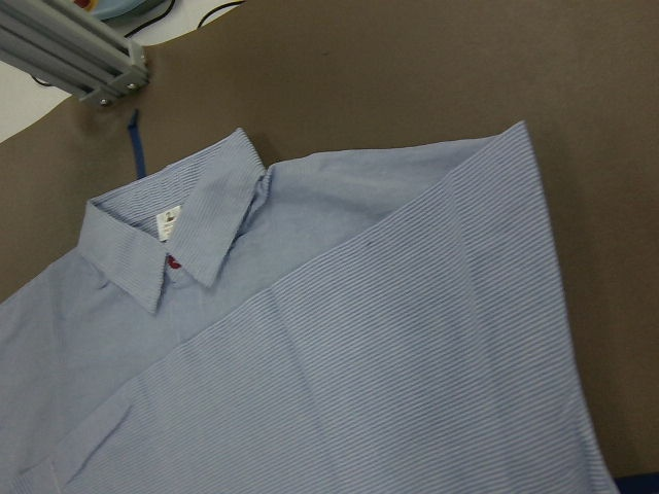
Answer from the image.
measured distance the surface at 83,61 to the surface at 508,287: 0.356 m
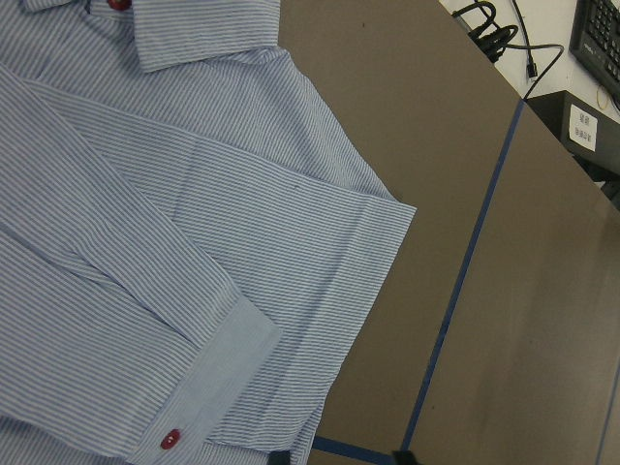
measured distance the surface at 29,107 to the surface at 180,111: 0.083 m
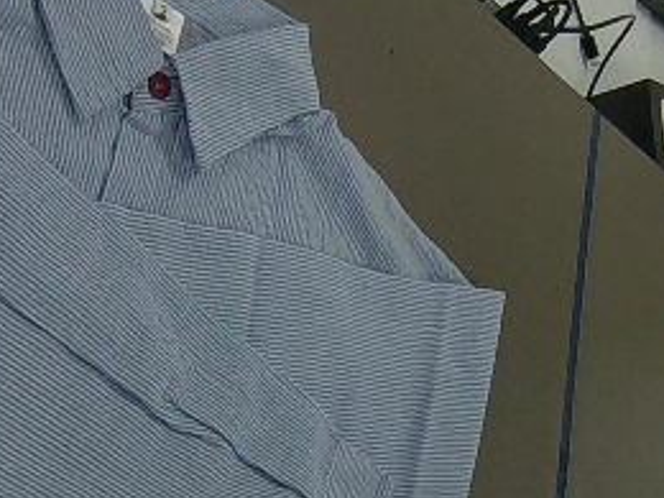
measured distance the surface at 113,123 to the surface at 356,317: 0.171 m
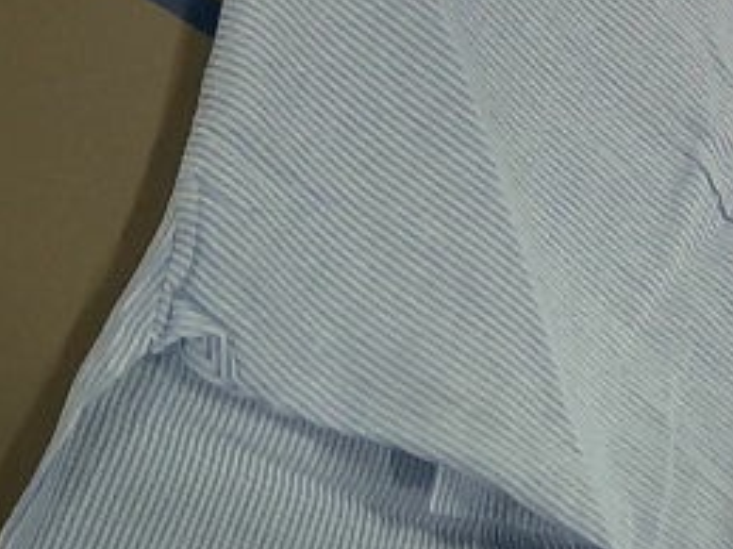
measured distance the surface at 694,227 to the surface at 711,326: 0.031 m
